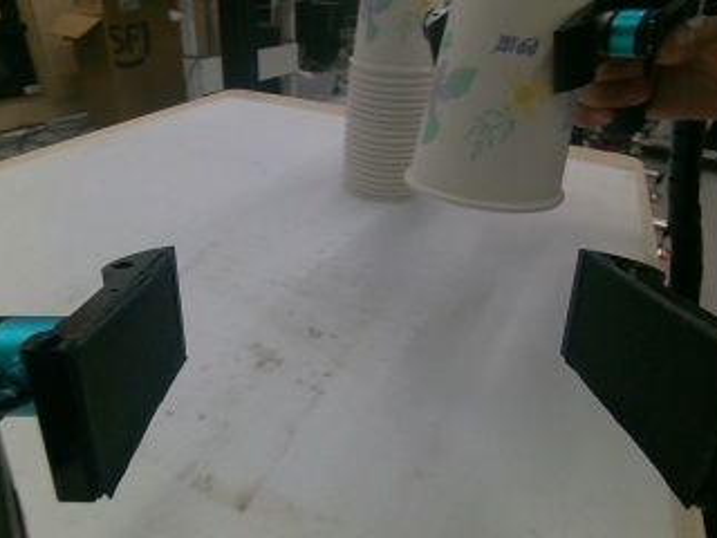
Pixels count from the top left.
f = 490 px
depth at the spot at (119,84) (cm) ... 225.3
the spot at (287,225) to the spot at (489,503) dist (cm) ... 23.2
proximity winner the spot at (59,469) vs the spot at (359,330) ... spot at (59,469)
